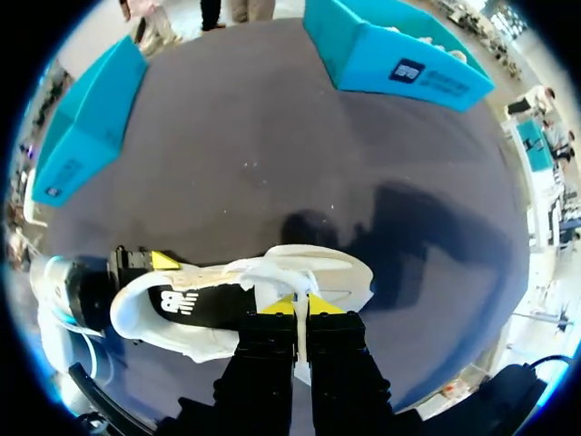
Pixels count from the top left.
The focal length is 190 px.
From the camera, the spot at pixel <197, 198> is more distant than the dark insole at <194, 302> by 1.8 inches.
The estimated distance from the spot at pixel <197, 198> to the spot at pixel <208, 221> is 1.4 inches.
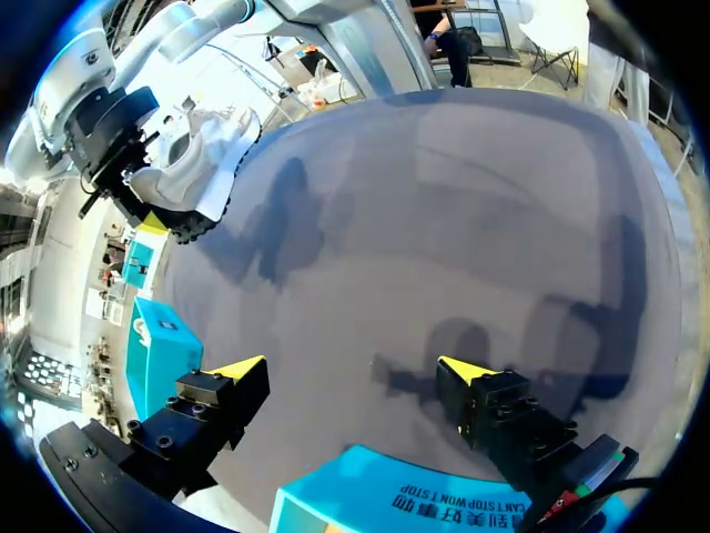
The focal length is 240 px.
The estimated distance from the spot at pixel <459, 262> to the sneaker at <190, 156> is 13.3 inches.
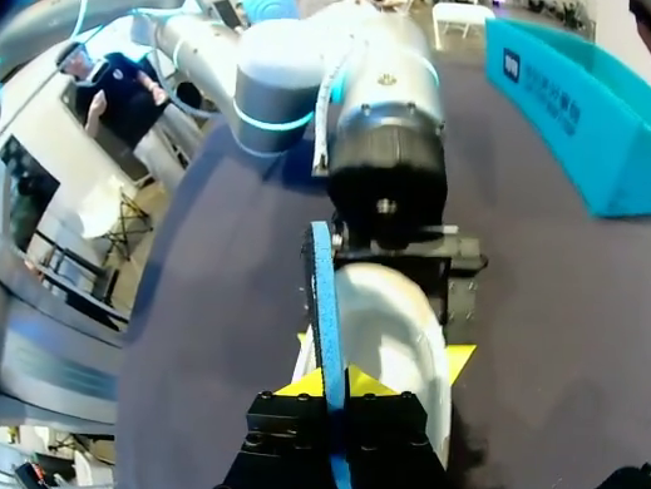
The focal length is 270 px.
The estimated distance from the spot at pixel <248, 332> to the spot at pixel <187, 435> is 5.6 inches.
